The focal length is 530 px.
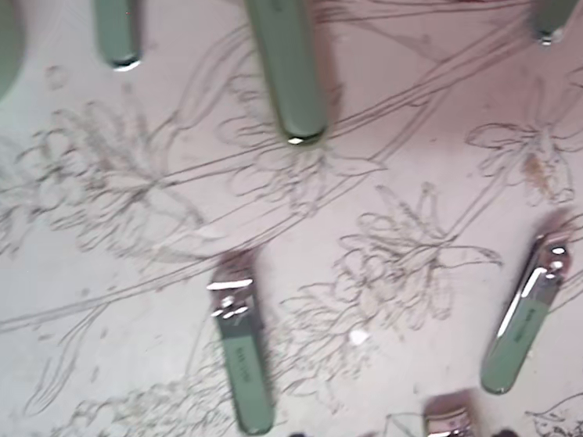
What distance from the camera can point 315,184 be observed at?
0.171m

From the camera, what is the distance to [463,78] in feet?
0.511

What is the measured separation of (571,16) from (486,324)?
0.326 feet

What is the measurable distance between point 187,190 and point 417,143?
0.074 meters

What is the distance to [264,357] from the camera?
0.617ft

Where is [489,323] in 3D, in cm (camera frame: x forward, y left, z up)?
(17.5, -6.9, -3.4)

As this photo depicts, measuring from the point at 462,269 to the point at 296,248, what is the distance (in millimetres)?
56

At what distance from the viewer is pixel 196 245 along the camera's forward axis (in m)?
0.182

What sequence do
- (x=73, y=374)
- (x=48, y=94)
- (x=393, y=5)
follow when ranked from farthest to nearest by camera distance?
(x=73, y=374)
(x=48, y=94)
(x=393, y=5)

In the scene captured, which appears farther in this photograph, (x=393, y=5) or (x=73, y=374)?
(x=73, y=374)

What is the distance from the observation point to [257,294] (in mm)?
184

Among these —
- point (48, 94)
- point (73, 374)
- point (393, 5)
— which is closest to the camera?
point (393, 5)

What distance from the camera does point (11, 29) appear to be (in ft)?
0.536

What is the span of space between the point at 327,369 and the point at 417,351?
0.031 meters

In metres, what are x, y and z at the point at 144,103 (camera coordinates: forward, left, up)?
(0.171, 0.043, 0.034)

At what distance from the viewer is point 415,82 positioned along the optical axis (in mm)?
158

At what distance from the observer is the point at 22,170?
0.182m

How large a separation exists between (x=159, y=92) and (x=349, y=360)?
10.2 cm

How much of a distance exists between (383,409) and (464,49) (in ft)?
0.387

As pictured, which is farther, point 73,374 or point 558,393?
point 73,374

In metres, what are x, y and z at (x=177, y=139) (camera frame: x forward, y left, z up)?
(0.173, 0.033, 0.024)

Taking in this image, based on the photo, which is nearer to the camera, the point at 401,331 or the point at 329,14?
the point at 329,14

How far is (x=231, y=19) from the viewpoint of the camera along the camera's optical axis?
0.161 metres
